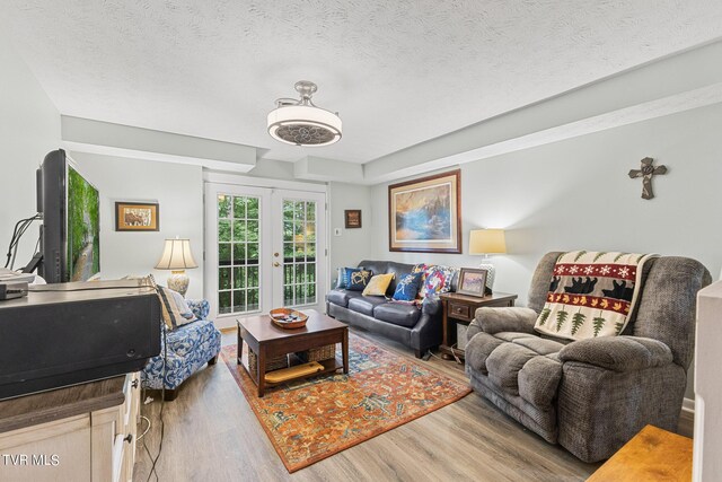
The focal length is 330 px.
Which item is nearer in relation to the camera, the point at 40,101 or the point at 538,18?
the point at 538,18

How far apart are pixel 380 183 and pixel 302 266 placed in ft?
5.84

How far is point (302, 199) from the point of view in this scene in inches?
192

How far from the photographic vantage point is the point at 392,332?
3.46 metres

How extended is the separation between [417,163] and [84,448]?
375cm

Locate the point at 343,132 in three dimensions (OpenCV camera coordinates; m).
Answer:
(-0.18, -1.13, 3.43)

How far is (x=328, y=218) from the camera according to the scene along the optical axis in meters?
5.06

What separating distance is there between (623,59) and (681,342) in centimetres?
173

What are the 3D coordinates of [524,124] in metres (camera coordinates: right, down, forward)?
(1.41, -1.00, 2.85)

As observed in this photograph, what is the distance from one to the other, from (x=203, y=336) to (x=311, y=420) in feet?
4.09

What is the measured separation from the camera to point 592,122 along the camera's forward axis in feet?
8.33

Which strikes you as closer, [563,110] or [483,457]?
[483,457]

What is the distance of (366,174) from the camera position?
4871 mm

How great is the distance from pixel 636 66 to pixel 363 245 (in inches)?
154

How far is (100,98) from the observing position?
8.42 feet

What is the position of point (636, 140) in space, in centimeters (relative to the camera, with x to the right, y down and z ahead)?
(212, -77, 253)

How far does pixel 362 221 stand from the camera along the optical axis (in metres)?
5.39

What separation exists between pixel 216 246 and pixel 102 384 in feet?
11.7

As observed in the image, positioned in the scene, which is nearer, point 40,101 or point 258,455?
point 258,455

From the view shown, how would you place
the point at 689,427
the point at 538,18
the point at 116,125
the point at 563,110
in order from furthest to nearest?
the point at 116,125 > the point at 563,110 > the point at 689,427 > the point at 538,18

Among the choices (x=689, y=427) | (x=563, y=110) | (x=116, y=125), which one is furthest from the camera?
(x=116, y=125)

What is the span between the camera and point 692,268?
201 cm

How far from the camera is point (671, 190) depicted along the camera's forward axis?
7.78 ft
